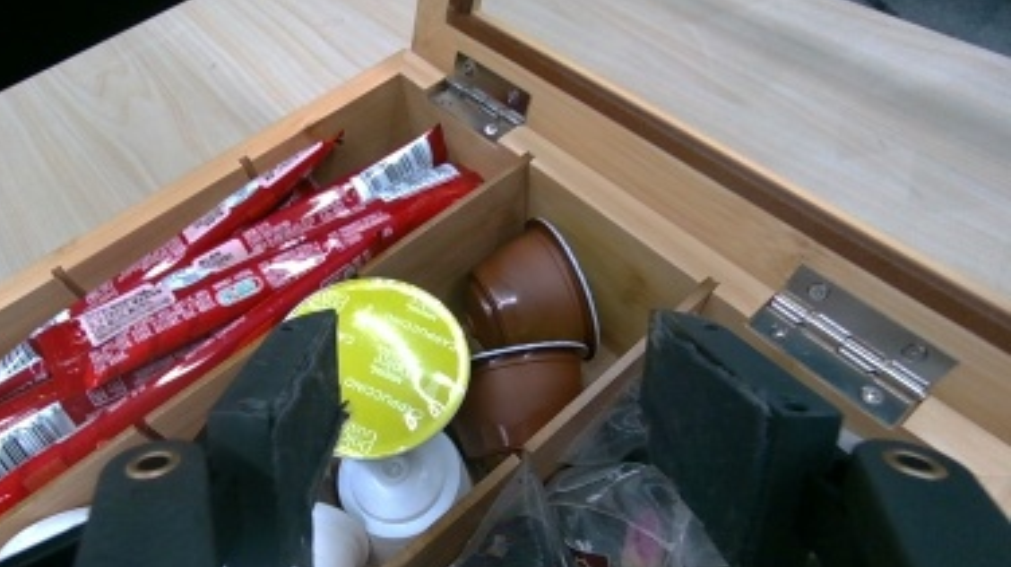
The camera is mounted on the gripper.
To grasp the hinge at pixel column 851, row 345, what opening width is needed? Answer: 0.8in
